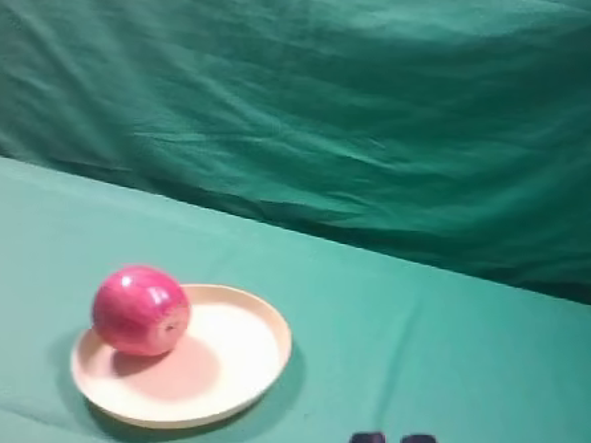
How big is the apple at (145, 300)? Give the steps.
Actual size ~ 7.9 cm
Opposite edges: (124, 354), (158, 269)
Size in the image = sqrt((158 - 124)**2 + (354 - 269)**2) = 92 px
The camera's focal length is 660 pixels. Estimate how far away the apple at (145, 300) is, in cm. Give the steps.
Depth = focal length * actual size / size in the image = 660 * 7.9 / 92 = 56.7 cm
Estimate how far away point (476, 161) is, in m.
0.739
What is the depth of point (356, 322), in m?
0.680
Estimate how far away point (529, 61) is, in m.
0.667
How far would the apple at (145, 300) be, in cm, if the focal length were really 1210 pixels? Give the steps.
Depth = focal length * actual size / size in the image = 1210 * 7.9 / 92 = 103.9 cm
